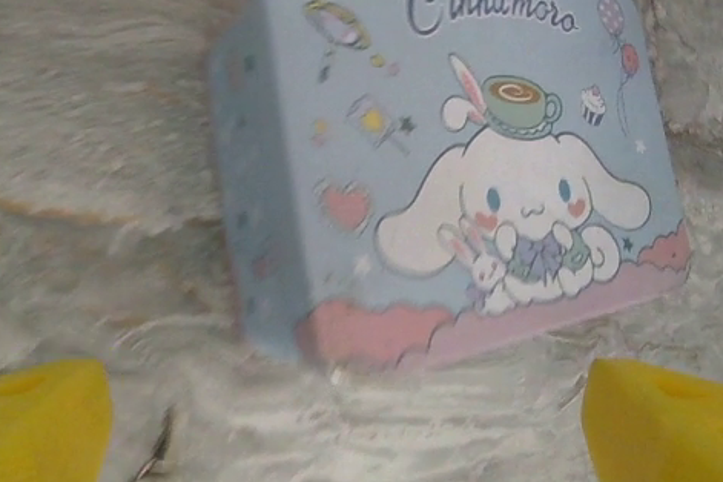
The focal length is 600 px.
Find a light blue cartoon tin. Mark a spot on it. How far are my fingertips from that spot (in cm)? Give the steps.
Where the fingertips would meet: at (346, 393), depth ≈ 9.3 cm
Light blue cartoon tin: at (444, 165), depth ≈ 19.3 cm
Forward = object depth - fingertip depth = 19.3 - 9.3 = 10.0 cm
Right of the fingertips ≈ 3.3 cm
Down from the fingertips ≈ -3.6 cm
Straight-line distance = sqrt(forward^2 + right^2 + down^2) = sqrt(10.0^2 + 3.3^2 + (-3.6)^2) = 11.1 cm
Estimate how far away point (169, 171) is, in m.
0.226
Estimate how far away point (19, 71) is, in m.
0.208
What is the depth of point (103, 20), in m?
0.225
